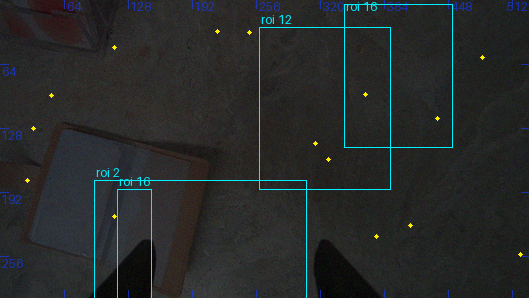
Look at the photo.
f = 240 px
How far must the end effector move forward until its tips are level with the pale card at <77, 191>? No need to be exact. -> ~104 mm
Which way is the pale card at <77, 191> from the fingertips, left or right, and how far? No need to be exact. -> 146 mm to the left
